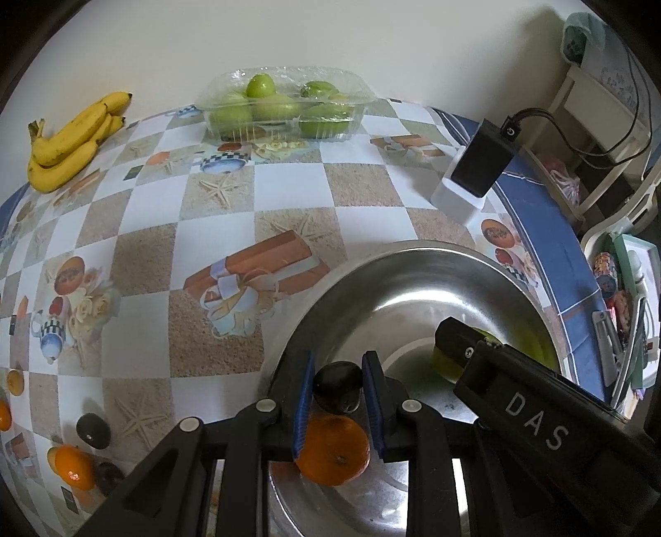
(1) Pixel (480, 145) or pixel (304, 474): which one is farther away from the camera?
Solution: Pixel (480, 145).
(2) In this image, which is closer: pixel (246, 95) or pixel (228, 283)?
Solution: Pixel (228, 283).
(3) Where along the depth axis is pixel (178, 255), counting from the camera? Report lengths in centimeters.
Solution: Approx. 16.6 cm.
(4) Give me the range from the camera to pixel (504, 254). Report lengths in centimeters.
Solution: Approx. 22.2 cm.
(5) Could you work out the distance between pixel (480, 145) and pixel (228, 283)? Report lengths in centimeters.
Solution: Approx. 22.7 cm.
